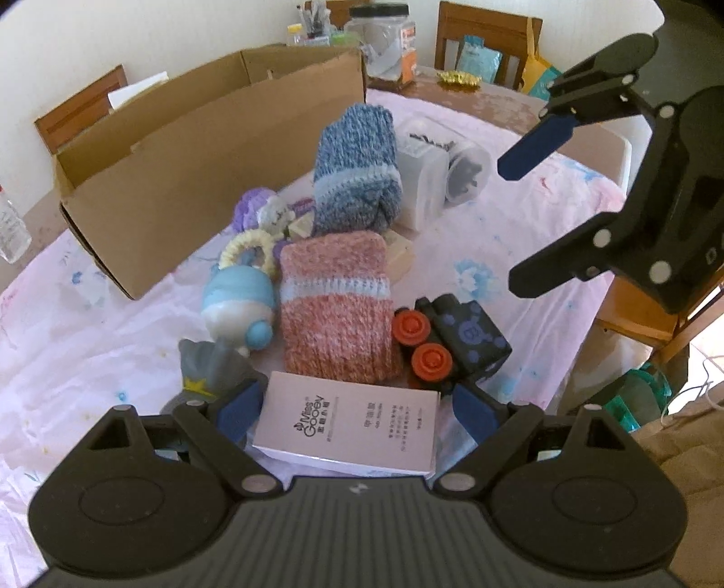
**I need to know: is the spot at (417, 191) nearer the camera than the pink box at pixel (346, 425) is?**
no

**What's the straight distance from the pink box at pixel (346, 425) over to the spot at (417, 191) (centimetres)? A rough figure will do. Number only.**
15

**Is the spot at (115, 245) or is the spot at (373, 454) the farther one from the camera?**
spot at (115, 245)

